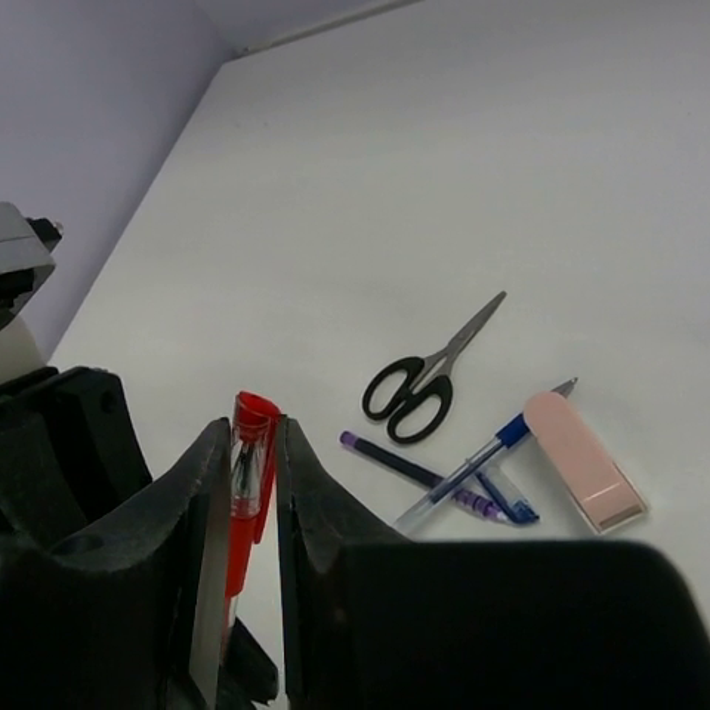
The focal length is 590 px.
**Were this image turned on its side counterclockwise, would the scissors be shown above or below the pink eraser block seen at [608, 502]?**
below

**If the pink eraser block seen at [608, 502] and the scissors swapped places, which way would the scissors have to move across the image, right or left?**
right

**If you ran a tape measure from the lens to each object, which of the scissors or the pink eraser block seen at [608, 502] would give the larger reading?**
the scissors

